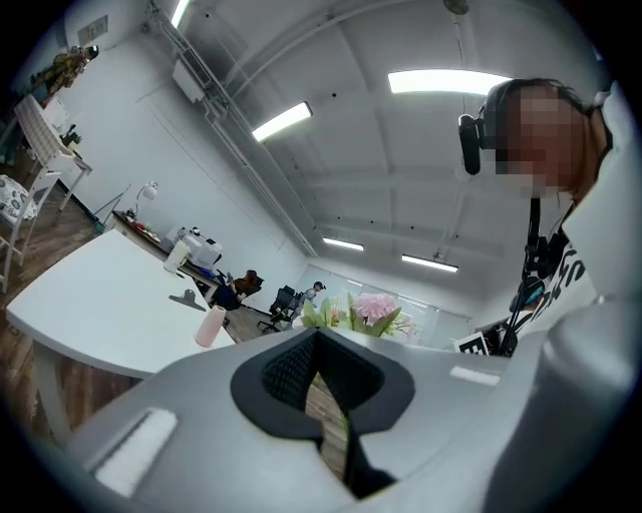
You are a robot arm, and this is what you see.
What's the camera's distance to the spot at pixel (408, 156)?
Estimated at 7 feet.
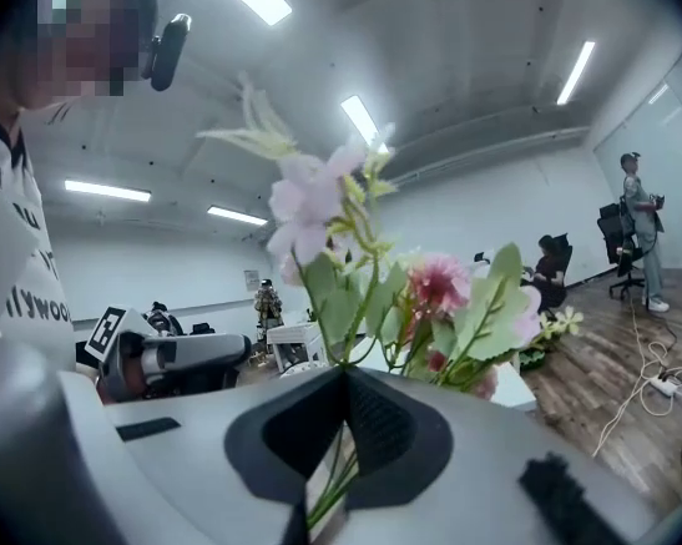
What's the camera's distance to the spot at pixel (247, 268)?
Estimated at 15 feet.
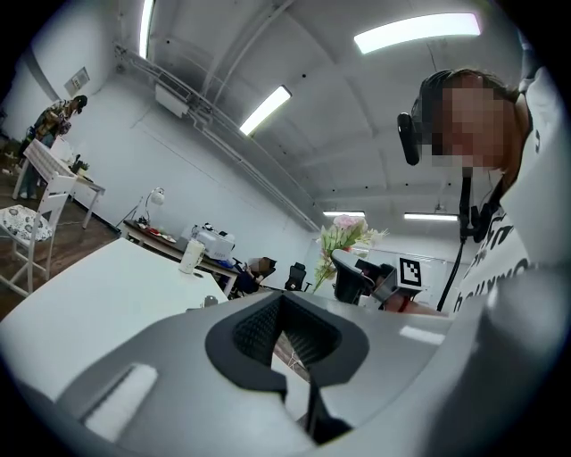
What's the camera's distance to the spot at pixel (167, 211)?
Estimated at 8 feet.
